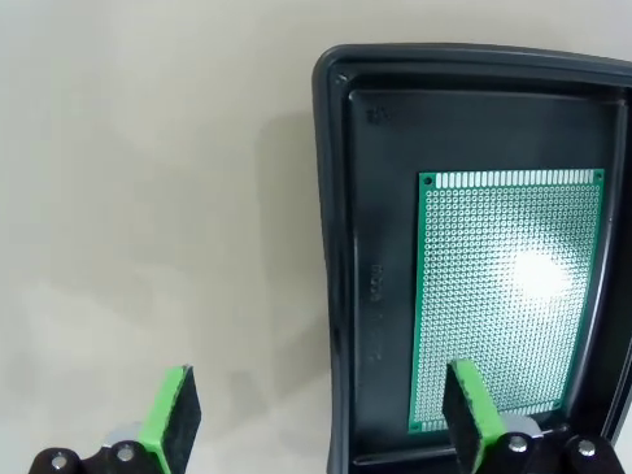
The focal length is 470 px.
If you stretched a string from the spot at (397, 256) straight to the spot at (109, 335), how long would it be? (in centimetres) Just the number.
12.3
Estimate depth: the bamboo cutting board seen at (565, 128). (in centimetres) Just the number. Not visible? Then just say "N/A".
N/A
